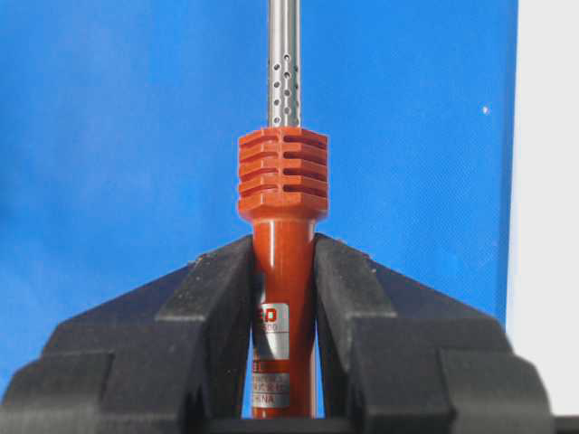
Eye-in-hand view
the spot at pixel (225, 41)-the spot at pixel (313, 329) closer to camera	the spot at pixel (313, 329)
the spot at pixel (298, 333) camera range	141 millimeters
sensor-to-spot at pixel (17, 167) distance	319 millimeters
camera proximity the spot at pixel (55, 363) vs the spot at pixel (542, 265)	the spot at pixel (55, 363)
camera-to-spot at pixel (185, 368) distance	71 millimeters
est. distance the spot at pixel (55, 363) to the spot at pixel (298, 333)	76 millimeters
